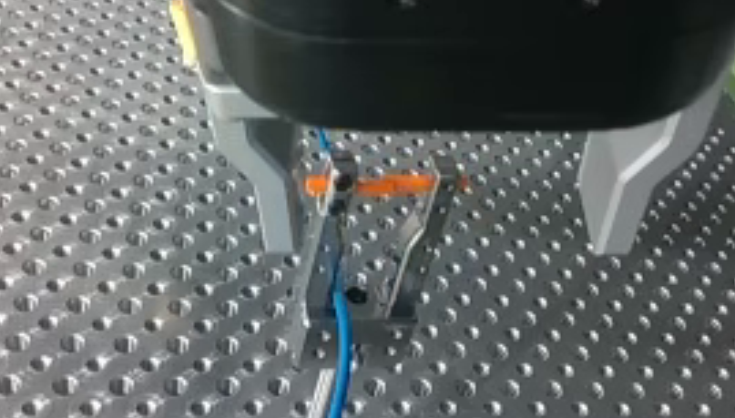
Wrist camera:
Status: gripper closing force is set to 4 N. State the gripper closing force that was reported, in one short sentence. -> The gripper closing force is set to 4 N.
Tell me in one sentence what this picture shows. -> A gripper with two grey fingers is above a perforated metal surface, where a dark bracket with two upright arms has an orange rod across it and a blue cable running alongside.
How much extra depth does pixel (198, 370) have over the spot at pixel (430, 230) (cm)? Round it. Digits only. -> 14
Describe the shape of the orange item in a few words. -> Thin, straight rod
Which is more close to camera, pixel (99, 107) or pixel (329, 203)? -> pixel (329, 203)
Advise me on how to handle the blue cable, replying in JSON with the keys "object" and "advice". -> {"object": "blue cable", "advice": "Avoid pinching or pulling it, and keep it clear of the gripper fingers while they move."}
